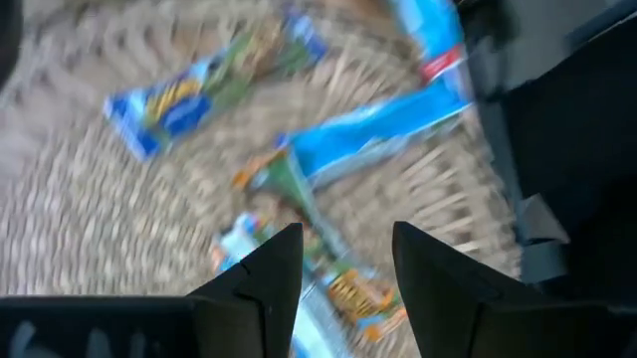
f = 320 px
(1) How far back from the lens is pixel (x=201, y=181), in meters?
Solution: 0.210 meters
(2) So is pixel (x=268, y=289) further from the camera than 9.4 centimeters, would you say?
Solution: no
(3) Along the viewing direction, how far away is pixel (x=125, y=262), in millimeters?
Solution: 194 millimeters
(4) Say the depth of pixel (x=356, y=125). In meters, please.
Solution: 0.208 meters
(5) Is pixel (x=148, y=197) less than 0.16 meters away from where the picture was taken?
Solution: no
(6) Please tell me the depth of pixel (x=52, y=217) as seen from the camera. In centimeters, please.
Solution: 19.1 centimeters
